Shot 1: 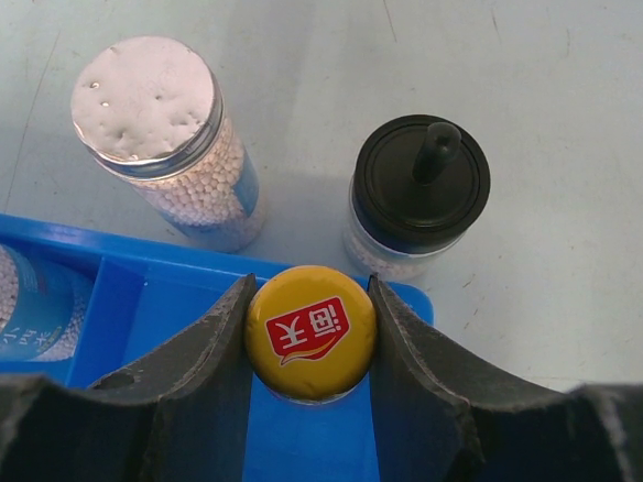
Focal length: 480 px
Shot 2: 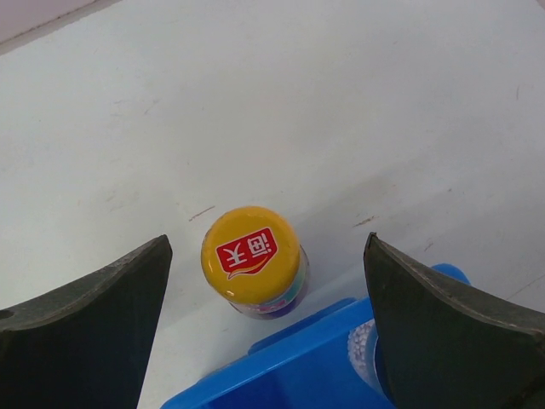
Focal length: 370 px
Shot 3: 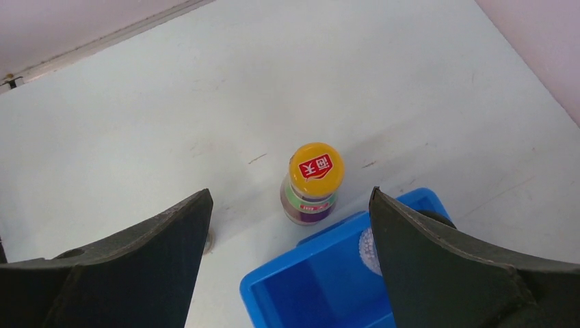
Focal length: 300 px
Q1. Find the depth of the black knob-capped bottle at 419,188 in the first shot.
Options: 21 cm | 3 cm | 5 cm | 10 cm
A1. 21 cm

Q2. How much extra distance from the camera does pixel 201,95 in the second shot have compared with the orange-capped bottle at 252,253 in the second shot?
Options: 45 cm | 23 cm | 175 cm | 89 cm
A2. 23 cm

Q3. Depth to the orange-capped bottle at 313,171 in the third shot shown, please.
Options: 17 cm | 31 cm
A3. 17 cm

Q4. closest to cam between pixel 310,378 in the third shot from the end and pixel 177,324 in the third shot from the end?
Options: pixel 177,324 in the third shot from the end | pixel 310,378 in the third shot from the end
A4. pixel 310,378 in the third shot from the end

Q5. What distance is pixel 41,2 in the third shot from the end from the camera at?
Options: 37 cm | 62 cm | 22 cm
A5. 37 cm

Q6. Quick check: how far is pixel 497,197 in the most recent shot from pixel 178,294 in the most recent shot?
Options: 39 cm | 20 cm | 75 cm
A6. 39 cm

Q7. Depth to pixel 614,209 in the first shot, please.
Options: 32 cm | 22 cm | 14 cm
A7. 32 cm

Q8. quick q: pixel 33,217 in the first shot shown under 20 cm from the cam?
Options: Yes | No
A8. No

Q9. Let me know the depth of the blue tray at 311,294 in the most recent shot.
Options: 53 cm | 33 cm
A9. 33 cm

